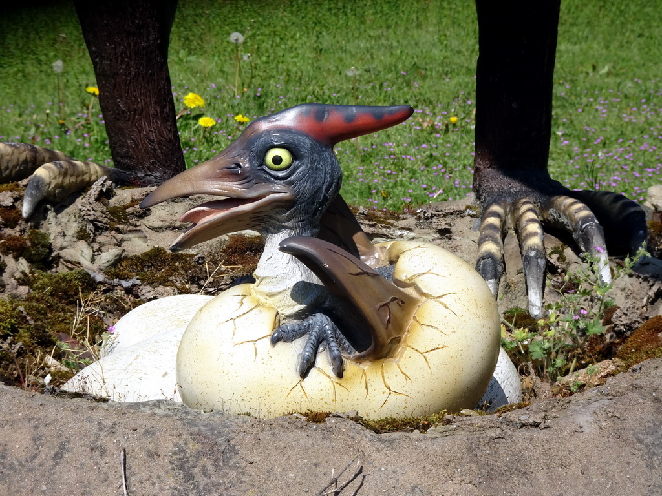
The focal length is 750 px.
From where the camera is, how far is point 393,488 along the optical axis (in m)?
1.91

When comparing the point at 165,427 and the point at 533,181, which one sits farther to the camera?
the point at 533,181

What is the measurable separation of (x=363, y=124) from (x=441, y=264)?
1.76ft

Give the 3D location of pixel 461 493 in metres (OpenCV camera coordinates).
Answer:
(0.33, 0.62, 1.89)

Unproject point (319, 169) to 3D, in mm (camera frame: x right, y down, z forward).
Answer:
(-37, -255, 2428)

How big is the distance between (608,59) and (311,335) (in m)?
8.45

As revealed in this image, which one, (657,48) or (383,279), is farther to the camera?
(657,48)

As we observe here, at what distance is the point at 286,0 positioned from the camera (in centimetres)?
1130

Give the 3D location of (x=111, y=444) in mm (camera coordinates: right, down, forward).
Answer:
(-588, 526, 2008)

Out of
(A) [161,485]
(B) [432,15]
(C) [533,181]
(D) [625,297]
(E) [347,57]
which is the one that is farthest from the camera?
(B) [432,15]

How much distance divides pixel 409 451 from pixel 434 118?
5778mm

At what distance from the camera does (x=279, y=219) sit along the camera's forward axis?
247 cm

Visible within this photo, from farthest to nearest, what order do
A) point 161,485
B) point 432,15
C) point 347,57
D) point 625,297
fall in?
point 432,15
point 347,57
point 625,297
point 161,485

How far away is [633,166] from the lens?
21.9 ft

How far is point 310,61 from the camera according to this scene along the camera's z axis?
29.6ft

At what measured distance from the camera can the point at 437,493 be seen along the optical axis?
189 cm

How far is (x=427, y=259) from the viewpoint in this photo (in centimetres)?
255

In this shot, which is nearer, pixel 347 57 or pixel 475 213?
pixel 475 213

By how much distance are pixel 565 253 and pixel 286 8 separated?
821cm

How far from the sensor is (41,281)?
11.5 feet

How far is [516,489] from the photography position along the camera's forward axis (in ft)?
6.27

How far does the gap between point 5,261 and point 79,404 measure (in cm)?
155

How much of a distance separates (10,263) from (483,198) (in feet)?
8.37
